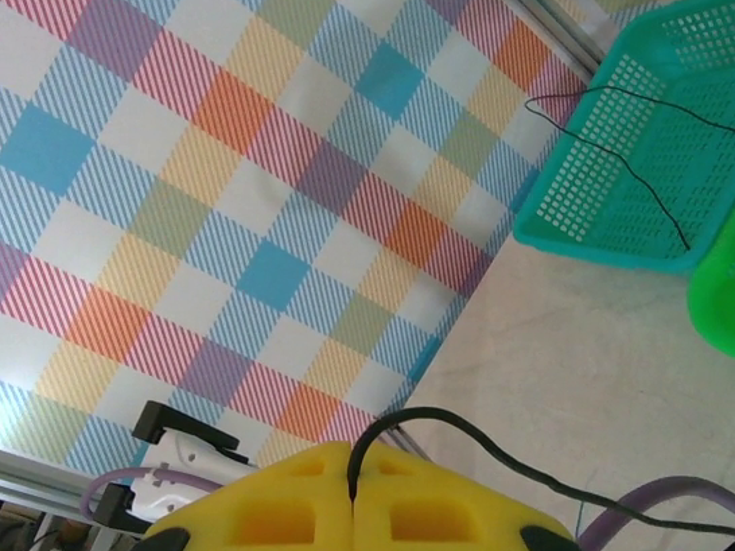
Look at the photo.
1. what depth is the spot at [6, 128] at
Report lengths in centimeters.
63.7 centimeters
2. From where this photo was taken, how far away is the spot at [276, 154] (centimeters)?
76.9 centimeters
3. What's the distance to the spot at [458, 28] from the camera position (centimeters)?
83.7 centimeters
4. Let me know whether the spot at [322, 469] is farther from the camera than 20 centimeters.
no
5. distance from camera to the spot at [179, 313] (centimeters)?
76.7 centimeters
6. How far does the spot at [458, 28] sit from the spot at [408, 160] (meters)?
0.221 meters
